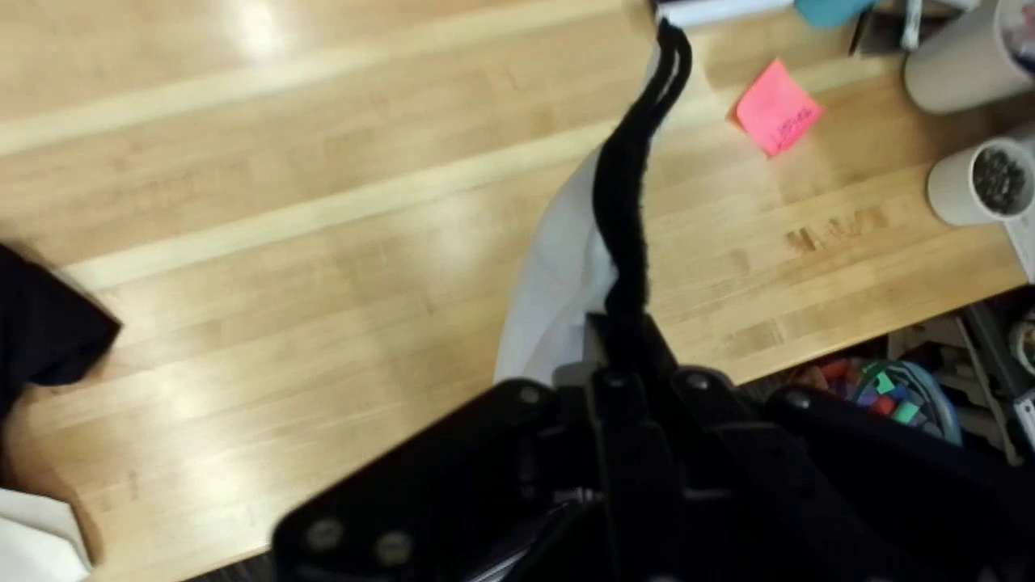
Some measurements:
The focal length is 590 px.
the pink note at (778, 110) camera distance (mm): 611
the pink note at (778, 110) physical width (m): 0.073
